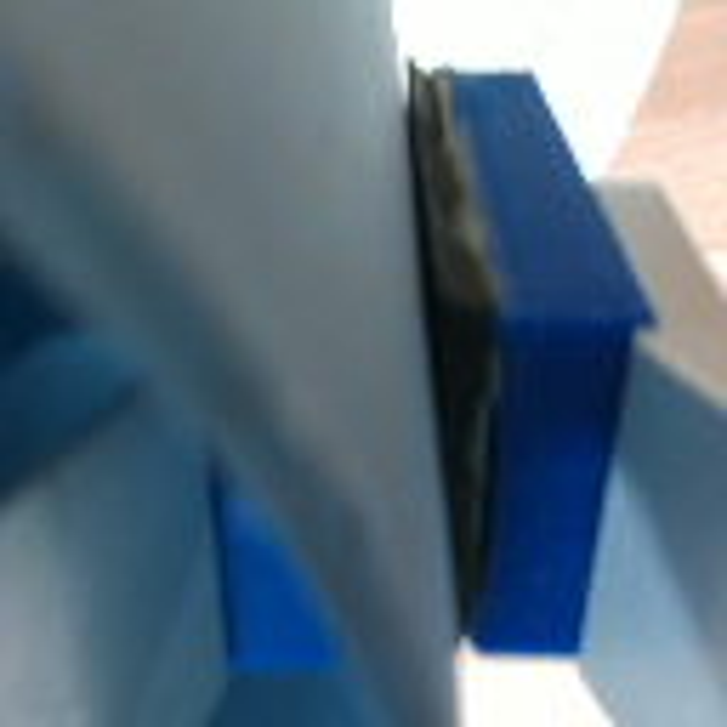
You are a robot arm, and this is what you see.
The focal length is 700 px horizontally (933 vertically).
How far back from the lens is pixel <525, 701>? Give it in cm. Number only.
36.2
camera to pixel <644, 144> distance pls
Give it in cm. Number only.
24.6
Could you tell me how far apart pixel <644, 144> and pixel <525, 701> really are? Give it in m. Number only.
0.220
